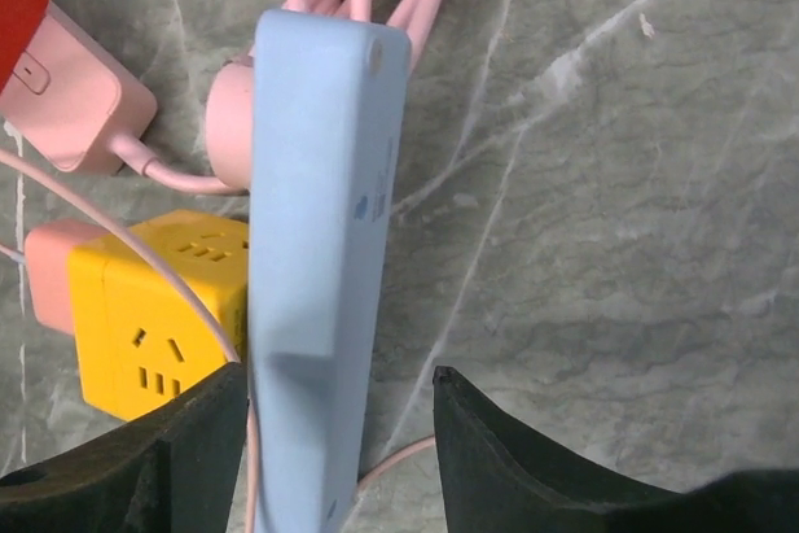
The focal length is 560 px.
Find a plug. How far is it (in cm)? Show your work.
Position in the image: (77, 103)
Opposite edges: (32, 144), (112, 56)
Apparent size = √((112 − 32)² + (144 − 56)²) = 119 px
True size ≈ 4.7 cm
Distance = focal length × true size / apparent size = 560 × 4.7 / 119 = 22.1 cm
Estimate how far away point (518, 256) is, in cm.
20.8
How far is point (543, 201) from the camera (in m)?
0.205
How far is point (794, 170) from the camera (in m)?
0.186
